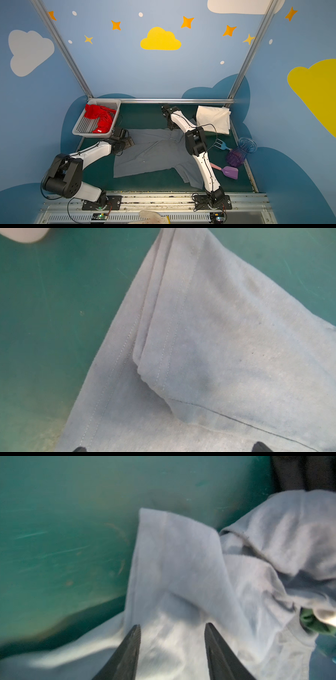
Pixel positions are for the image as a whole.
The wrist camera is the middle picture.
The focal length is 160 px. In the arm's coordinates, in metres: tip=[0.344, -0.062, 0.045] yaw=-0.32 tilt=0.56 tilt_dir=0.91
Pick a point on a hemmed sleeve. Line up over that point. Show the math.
Hemmed sleeve: at (164, 314)
Spot straight below the gripper: (157, 422)
Error right in the picture ≈ 0.006 m
Error up in the picture ≈ 0.081 m
Picture right, in the arm's axes = (cos(yaw), sin(yaw)) = (cos(-0.32), sin(-0.32)) = (0.949, -0.315)
Picture up, in the arm's axes = (-sin(yaw), cos(yaw)) = (0.315, 0.949)
Move = error right * picture right + error up * picture up = 0.006 * (0.949, -0.315) + 0.081 * (0.315, 0.949) = (0.031, 0.075) m
New position = tip + move = (0.344, -0.062) + (0.031, 0.075) = (0.375, 0.013) m
Length of the move = sqrt(0.031^2 + 0.075^2) = 0.081 m
Lined up before the move (within 0.02 m)? 0.081 >= 0.02, so no
